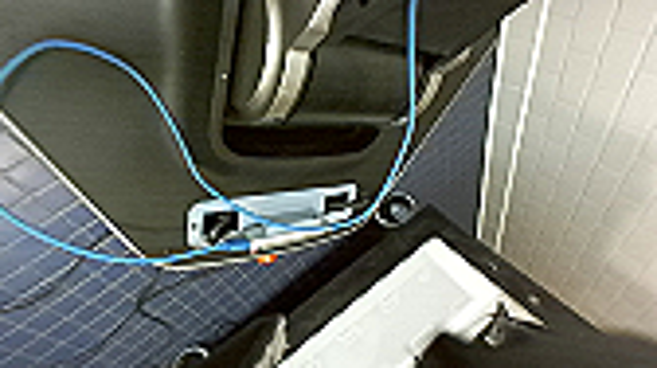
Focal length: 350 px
In this image, the depth of point (127,48) is roughly 10.0 inches.
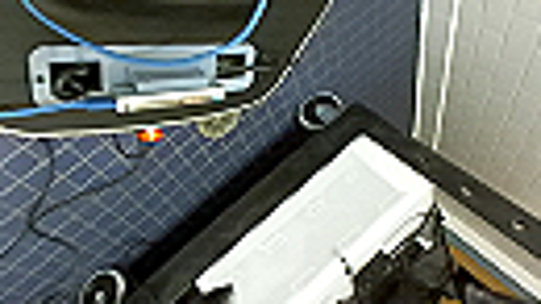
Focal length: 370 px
In this image, the depth of point (389,2) is roughly 43.3 inches.
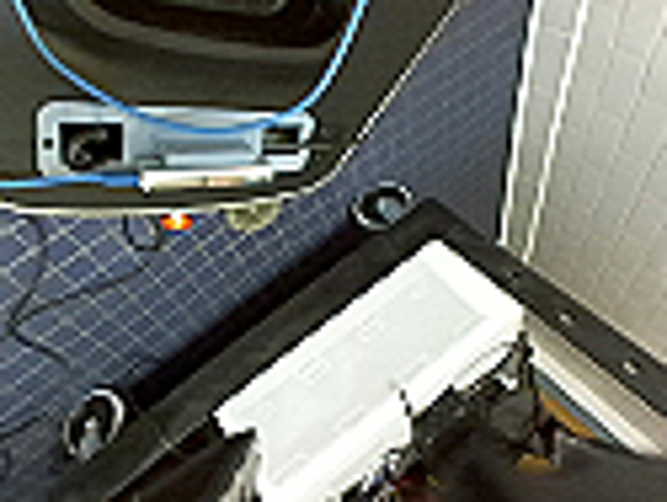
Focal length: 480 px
In this image, the depth of point (546,40) is roughly 44.6 inches.
